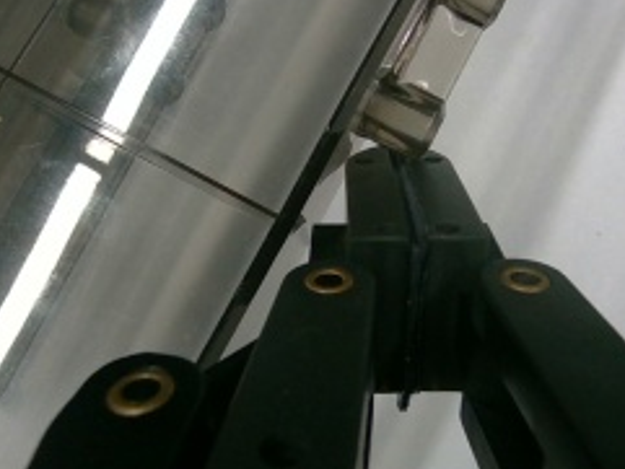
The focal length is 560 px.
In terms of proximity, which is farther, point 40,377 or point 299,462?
point 40,377

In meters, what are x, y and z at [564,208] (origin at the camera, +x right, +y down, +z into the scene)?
(0.075, -0.008, 0.162)

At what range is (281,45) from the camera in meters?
0.182

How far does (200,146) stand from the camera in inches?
7.10

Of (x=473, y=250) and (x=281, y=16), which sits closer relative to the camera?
(x=473, y=250)

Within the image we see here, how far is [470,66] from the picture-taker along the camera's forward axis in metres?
0.173

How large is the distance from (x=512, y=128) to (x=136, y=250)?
12.2cm

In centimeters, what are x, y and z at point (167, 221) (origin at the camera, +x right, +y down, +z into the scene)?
(-4.5, -0.4, 17.8)

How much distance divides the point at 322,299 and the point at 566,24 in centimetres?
14.5

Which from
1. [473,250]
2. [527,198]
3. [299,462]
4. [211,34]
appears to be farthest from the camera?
[211,34]

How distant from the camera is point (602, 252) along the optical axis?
0.159m

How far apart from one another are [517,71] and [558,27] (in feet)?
0.066

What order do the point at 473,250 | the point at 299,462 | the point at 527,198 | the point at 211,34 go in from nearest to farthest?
1. the point at 299,462
2. the point at 473,250
3. the point at 527,198
4. the point at 211,34

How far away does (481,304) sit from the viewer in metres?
0.078

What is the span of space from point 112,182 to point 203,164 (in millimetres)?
29

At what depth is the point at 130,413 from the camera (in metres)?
0.061

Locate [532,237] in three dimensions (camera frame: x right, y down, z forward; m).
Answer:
(0.065, 0.001, 0.162)

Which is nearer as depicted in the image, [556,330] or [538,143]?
[556,330]

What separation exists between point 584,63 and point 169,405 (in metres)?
0.163

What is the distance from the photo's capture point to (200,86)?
18.3 centimetres

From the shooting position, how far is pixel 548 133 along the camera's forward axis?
16.6 cm

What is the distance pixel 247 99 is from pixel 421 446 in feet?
0.385

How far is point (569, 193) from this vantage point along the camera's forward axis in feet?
0.534
